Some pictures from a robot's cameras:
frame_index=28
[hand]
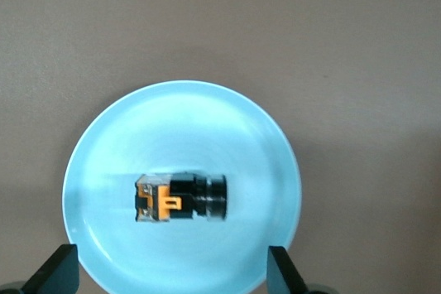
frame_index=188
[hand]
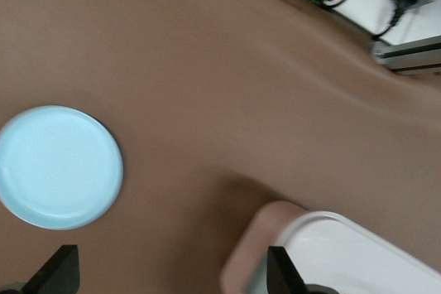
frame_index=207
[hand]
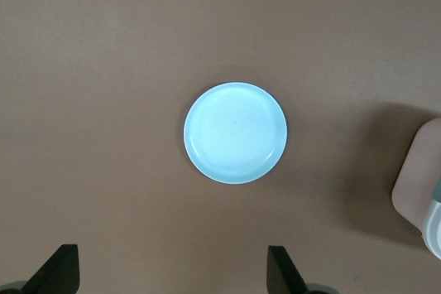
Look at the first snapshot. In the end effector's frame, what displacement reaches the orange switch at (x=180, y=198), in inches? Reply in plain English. Relative to the gripper's fingertips, the orange switch at (x=180, y=198) is positioned 0.1 inches to the right, 0.7 inches up and 2.6 inches forward.
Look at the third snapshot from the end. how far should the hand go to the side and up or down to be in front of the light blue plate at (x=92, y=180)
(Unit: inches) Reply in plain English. In the wrist camera view, aligning the jaws with the light blue plate at (x=92, y=180) takes a move of 2.7 inches to the left and 1.0 inches up.
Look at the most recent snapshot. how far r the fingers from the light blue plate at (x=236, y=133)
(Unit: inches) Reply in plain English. The straight-line distance between the gripper tips and the light blue plate at (x=236, y=133) is 17.5 inches.
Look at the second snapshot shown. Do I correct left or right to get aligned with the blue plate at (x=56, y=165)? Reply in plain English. Horizontally, the blue plate at (x=56, y=165) is offset from the gripper to the left.
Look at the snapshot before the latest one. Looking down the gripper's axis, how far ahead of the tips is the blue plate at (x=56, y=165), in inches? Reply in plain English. Only counting the approach direction, the blue plate at (x=56, y=165) is forward of the fingertip plane by 12.7 inches.
